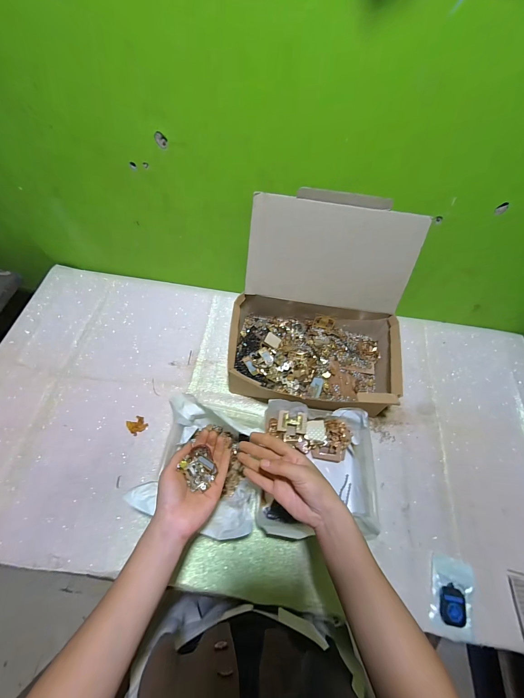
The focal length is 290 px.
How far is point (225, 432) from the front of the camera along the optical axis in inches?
21.82

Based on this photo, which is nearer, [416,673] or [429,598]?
[416,673]

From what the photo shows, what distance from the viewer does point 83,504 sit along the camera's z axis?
1.650 ft

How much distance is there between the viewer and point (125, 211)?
57.9 centimetres

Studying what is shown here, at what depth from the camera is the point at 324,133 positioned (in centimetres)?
42.1

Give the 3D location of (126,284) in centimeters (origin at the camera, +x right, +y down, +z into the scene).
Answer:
(-34.1, -16.3, 72.4)

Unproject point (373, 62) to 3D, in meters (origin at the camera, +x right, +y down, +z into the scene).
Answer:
(0.134, -0.345, 0.347)

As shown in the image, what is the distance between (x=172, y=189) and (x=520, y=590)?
35.02 inches

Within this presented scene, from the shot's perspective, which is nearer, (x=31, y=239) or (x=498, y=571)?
(x=498, y=571)

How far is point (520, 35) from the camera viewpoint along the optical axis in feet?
1.032

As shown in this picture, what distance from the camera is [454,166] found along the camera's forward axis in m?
0.439

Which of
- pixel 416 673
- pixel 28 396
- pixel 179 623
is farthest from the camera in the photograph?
pixel 28 396

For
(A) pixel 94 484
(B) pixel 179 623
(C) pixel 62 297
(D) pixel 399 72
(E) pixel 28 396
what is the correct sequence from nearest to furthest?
(D) pixel 399 72, (B) pixel 179 623, (A) pixel 94 484, (E) pixel 28 396, (C) pixel 62 297

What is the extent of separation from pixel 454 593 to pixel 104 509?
59.0 cm

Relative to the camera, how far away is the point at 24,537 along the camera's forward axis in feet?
1.553

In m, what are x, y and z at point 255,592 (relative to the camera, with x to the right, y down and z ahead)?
(-0.011, 0.392, 0.463)

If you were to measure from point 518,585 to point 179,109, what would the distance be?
0.905 m

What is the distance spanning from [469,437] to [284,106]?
26.70 inches

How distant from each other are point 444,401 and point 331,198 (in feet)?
1.578

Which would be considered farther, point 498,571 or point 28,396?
point 28,396

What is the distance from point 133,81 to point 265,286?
361mm

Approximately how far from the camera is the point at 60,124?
1.482 ft

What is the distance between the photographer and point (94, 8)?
0.345 meters
